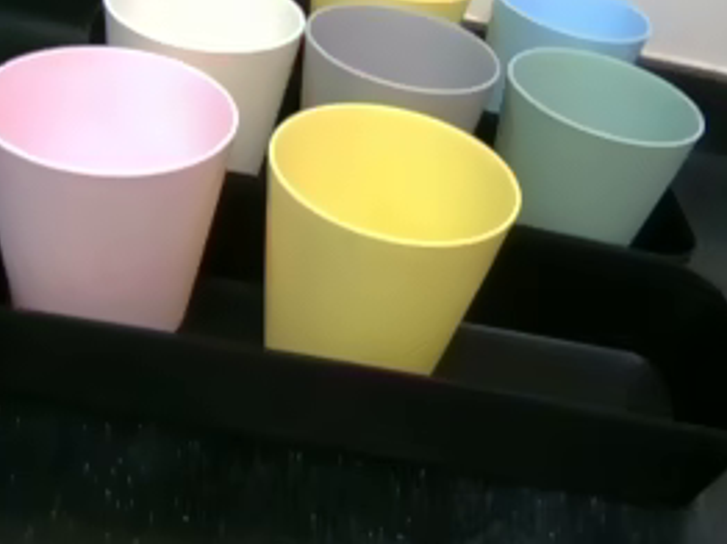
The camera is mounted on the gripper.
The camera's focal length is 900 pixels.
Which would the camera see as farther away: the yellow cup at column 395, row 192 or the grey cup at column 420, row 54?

the grey cup

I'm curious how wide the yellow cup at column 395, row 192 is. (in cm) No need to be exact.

7 cm

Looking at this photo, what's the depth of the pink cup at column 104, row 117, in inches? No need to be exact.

Roughly 12 in from the viewpoint.

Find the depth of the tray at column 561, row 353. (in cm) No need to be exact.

It's roughly 35 cm from the lens.

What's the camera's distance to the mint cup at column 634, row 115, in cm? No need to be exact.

It's roughly 39 cm from the lens.

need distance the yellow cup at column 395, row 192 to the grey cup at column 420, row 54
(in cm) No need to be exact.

approx 10 cm

